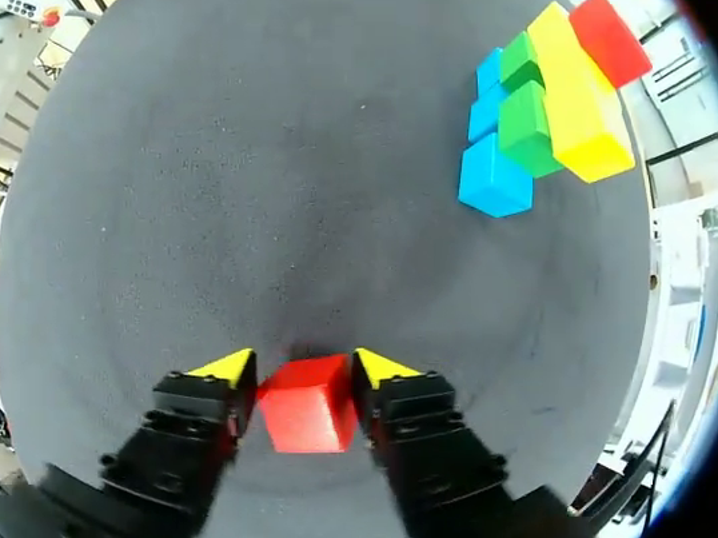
<question>Estimate how far the spot at pixel (288, 482) lies from the spot at pixel (318, 16) in the physical scene. (Unit: mm) A rough figure will do. Reply in plain English.</question>
<answer>Estimated: 276 mm.</answer>
<question>For the log: distance between the spot at pixel (535, 329) and the spot at pixel (470, 386)? (Unit: mm) A rough figure will do. Reply in plain English.</question>
<answer>Estimated: 57 mm.</answer>
<question>Camera distance of the spot at pixel (288, 482)? (Unit: mm) A rough figure will do. Reply in plain English.</question>
<answer>The camera is 118 mm from the spot at pixel (288, 482).</answer>
